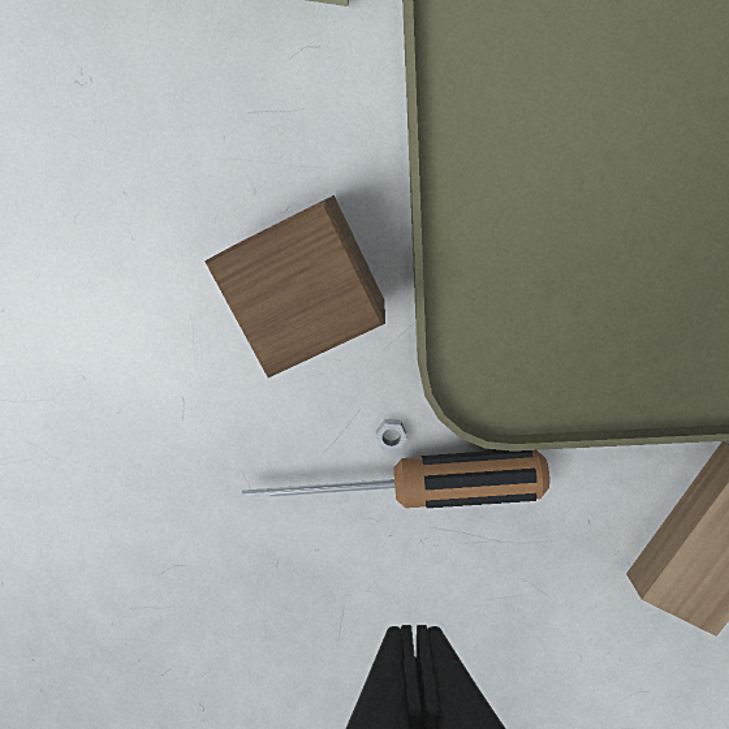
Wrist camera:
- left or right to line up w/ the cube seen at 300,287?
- left
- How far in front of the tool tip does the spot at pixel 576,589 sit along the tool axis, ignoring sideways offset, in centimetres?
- 11.7 cm
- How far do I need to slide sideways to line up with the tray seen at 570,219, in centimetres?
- 5.7 cm to the right
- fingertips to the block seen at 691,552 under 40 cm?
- yes
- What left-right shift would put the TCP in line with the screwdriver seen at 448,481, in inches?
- 0.8 in to the right
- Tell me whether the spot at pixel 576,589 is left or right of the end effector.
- right
